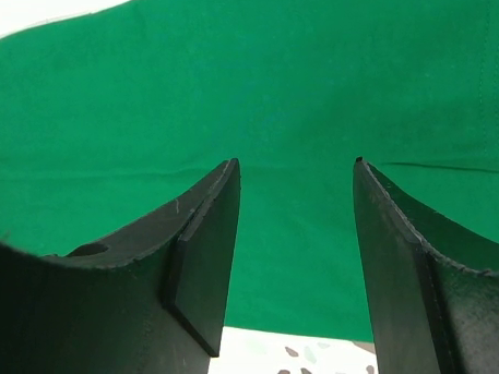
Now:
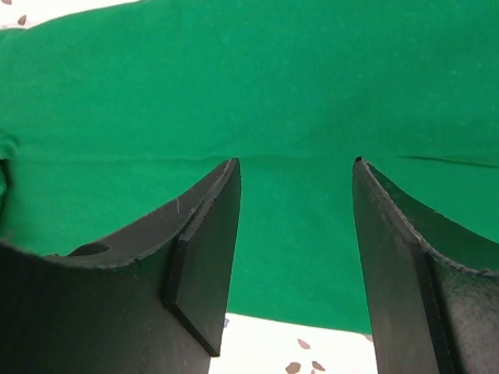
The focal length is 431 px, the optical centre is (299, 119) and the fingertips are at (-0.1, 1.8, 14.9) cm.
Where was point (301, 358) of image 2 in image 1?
[290, 366]
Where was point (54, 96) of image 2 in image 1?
[18, 113]
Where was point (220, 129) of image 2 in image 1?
[192, 141]
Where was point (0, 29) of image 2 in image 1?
out of view
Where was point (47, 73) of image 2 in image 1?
[10, 90]
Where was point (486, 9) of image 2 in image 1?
[457, 8]
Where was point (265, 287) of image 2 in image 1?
[248, 297]
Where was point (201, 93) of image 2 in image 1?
[170, 105]
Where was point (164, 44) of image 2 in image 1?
[129, 56]
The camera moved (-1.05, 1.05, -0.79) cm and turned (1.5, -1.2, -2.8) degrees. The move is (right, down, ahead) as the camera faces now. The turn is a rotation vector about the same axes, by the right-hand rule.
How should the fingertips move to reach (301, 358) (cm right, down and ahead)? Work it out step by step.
Match in image 1: (290, 366)
Lens distortion: small
With the camera's turn undone = (290, 366) rotated by (-1.5, 1.2, 2.8) degrees = (286, 381)
Shift in y = 381 - 358 = 23 px
Pixels from centre = 381 - 119 = 262 px
Depth = (focal length · move down - pixels from centre · move ahead) / shift = (431 · 1.05 - 262 · (-0.79)) / 23 = (452.55 - (-206.98)) / 23 = 659.53 / 23 = 28.7 cm
Right of the camera ≈ 0.1 cm
Down from the camera ≈ 16.1 cm
From the fingertips = (right, down, depth) - fingertips = (0.1, 16.1, 28.7) - (-0.1, 1.8, 14.9) = (0.2, 14.3, 13.8) cm
Between the fingers? no
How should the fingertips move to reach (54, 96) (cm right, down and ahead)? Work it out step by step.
Match in image 1: (18, 113)
Lens distortion: small
With the camera's turn undone = (18, 113) rotated by (-1.5, 1.2, 2.8) degrees = (31, 111)
Shift in x = 31 - 54 = -23 px
Pixels from centre = 31 - 299 = -268 px
Depth = (focal length · move right - pixels from centre · move ahead) / shift = (431 · (-1.05) - (-268) · (-0.79)) / (-23) = (-452.55 - 211.72) / (-23) = -664.27 / (-23) = 28.9 cm
Right of the camera ≈ -16.6 cm
Down from the camera ≈ -1.5 cm
From the fingertips = (right, down, depth) - fingertips = (-16.6, -1.5, 28.9) - (-0.1, 1.8, 14.9) = (-16.5, -3.3, 14.0) cm
Between the fingers? no
